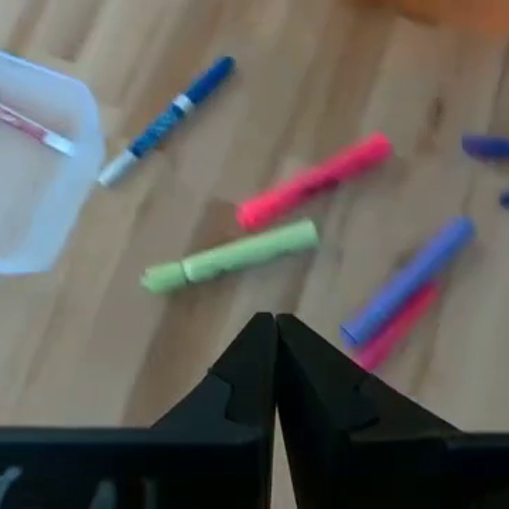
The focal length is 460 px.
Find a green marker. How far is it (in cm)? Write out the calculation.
Location: (259, 248)
Edge pixels: (143, 284), (315, 231)
Apparent size = √((315 − 143)² + (284 − 231)²) = 180 px
True size ≈ 12.1 cm
Depth = focal length × true size / apparent size = 460 × 12.1 / 180 = 30.9 cm
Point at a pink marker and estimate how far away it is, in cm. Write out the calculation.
Location: (357, 160)
Edge pixels: (239, 222), (389, 143)
Apparent size = √((389 − 239)² + (222 − 143)²) = 170 px
True size ≈ 12.1 cm
Depth = focal length × true size / apparent size = 460 × 12.1 / 170 = 32.7 cm
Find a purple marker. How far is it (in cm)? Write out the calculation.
Location: (454, 238)
Edge pixels: (346, 341), (471, 222)
Apparent size = √((471 − 346)² + (341 − 222)²) = 173 px
True size ≈ 11.9 cm
Depth = focal length × true size / apparent size = 460 × 11.9 / 173 = 31.6 cm
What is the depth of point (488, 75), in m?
0.350
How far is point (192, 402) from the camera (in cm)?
6.4
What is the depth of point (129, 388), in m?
0.308
